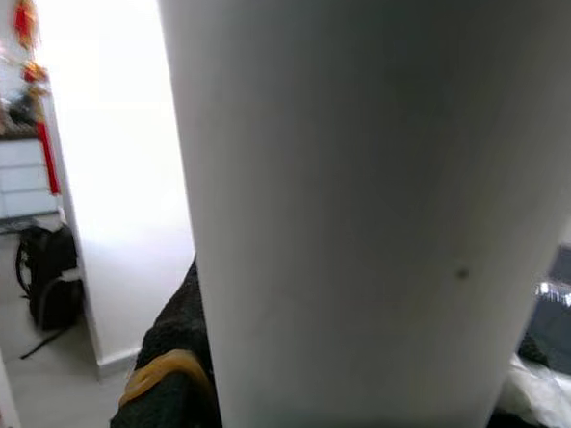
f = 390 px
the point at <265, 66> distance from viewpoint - 4.5 cm
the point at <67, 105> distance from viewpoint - 103.7 cm
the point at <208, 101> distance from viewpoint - 5.0 cm
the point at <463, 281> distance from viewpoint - 5.2 cm
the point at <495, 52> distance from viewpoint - 4.2 cm
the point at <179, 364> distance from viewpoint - 6.5 cm
